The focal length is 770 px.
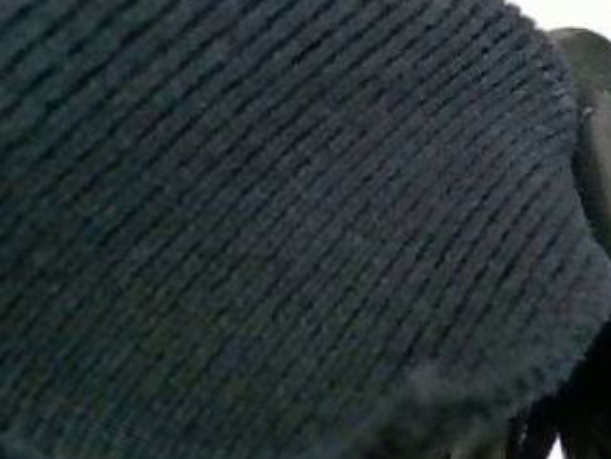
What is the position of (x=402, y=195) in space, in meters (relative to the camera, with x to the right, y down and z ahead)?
(0.007, -0.003, 0.058)

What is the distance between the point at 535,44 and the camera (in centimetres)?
6.0

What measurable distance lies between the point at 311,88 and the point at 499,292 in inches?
0.84

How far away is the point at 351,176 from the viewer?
0.188 ft

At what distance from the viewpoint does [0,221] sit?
2.40 inches

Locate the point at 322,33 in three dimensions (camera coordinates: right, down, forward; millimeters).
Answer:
(1, -14, 55)

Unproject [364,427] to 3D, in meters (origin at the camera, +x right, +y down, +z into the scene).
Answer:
(0.005, 0.016, 0.063)

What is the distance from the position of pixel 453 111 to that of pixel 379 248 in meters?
0.01

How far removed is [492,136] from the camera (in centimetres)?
5.8

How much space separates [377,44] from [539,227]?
1.9 centimetres

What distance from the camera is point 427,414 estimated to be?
0.06 m

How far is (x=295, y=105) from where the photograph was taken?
5.6 centimetres

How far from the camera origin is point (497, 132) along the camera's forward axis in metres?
0.06

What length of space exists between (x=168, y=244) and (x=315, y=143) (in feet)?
0.04

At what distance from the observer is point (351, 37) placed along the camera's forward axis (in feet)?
0.18

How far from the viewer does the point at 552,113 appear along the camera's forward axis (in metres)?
0.06

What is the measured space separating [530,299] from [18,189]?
1.56 inches
